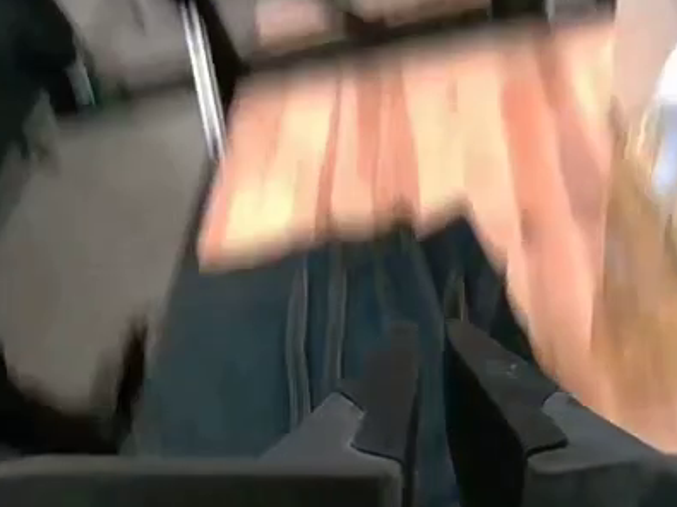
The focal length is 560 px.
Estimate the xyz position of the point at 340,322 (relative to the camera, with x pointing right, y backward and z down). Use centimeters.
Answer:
(0.2, -42.1, 5.3)

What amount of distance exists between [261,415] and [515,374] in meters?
0.35

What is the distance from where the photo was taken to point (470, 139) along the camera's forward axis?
585mm

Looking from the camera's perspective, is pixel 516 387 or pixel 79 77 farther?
pixel 79 77

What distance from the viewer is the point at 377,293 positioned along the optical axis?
42.2 centimetres

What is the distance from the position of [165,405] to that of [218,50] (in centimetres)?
46.5

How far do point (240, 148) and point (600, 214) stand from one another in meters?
0.44

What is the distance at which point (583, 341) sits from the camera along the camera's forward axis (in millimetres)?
409

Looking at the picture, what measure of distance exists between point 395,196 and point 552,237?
0.17 m

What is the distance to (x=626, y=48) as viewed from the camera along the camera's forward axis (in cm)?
46.4

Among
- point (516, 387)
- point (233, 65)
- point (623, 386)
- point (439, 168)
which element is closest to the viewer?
point (516, 387)

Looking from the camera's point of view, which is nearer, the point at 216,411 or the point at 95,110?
the point at 216,411

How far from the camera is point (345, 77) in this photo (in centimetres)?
72.8

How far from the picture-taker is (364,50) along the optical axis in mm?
743

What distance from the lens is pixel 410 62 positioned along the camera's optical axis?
0.70 meters

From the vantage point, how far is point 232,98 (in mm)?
761

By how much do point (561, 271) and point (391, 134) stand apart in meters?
0.27

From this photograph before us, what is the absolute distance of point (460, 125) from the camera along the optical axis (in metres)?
0.60

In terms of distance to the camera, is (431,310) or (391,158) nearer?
(431,310)

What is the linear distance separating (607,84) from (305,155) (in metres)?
0.34

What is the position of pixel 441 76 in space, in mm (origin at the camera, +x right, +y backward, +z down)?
(127, -667, -217)

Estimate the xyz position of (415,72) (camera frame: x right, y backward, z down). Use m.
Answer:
(0.098, -0.688, -0.227)

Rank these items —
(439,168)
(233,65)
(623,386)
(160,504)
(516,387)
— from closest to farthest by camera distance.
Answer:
(160,504) → (516,387) → (623,386) → (439,168) → (233,65)
